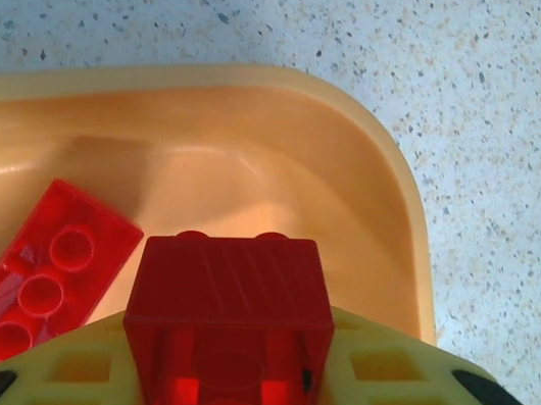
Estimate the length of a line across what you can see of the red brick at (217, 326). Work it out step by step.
Real size ≈ 3.4 cm
Opposite edges: (125, 326), (333, 326)
Size in the image = 333 − 125 = 208 px
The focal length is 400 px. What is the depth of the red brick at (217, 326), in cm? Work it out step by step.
Depth = focal length × real size / size in the image = 400 × 3.4 / 208 = 6.5 cm
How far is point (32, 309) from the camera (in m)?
0.119
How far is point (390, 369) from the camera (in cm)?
6.3
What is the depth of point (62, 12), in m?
0.140
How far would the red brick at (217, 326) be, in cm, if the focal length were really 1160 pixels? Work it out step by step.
Depth = focal length × real size / size in the image = 1160 × 3.4 / 208 = 19.0 cm
